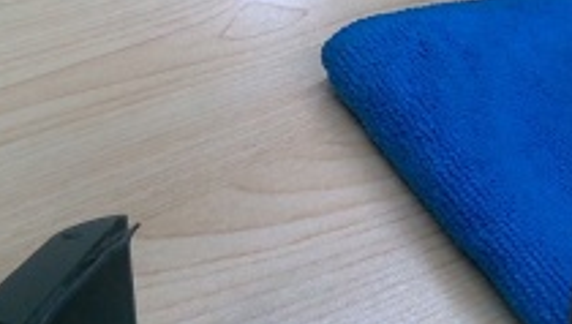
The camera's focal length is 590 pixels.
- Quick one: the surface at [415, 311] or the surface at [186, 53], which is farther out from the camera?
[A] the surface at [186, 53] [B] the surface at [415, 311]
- [A] the surface at [186, 53]
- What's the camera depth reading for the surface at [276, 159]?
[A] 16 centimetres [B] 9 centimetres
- [A] 16 centimetres
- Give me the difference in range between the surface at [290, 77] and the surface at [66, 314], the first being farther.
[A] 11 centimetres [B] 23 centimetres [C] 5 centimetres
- [A] 11 centimetres
